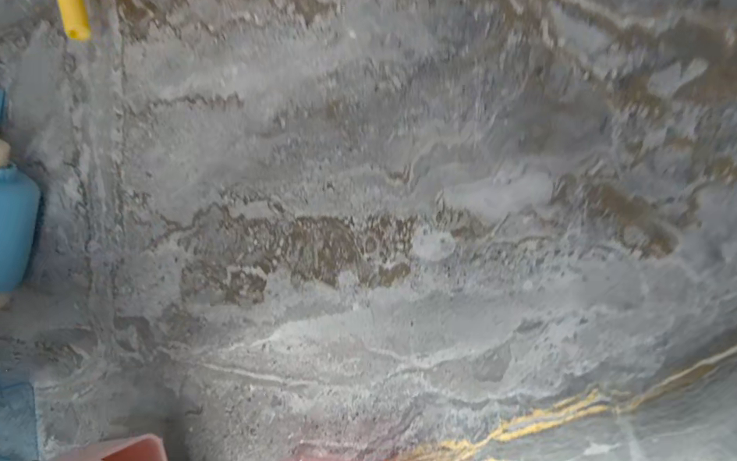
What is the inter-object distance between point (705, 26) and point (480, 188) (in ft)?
0.268

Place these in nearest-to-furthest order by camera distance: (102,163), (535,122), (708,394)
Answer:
(708,394), (535,122), (102,163)

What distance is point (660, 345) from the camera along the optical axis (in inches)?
6.36

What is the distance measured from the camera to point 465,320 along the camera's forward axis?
0.192 m

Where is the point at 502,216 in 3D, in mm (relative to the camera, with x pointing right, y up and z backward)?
(48, 4, -187)

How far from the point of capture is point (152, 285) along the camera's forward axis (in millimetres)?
266

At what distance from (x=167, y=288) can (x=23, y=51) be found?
15.7 cm

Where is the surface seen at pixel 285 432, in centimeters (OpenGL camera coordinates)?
(-3.7, -8.4, -22.8)

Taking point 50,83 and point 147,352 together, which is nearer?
point 147,352

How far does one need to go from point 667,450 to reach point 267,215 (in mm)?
175

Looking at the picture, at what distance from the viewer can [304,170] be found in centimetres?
22.6

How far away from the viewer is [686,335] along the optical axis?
158 millimetres

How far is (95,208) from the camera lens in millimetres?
284

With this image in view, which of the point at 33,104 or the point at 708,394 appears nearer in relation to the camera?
the point at 708,394

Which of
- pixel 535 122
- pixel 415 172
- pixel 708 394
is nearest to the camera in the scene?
pixel 708 394

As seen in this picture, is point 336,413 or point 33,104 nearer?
point 336,413

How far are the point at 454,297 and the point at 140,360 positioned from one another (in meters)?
0.170

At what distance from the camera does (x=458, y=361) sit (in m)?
0.192

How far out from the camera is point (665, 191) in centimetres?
16.3

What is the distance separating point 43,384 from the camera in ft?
1.000

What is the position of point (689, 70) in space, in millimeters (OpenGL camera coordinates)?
(99, 45, -162)

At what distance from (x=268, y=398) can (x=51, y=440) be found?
0.521ft

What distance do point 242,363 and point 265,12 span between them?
14.3 centimetres
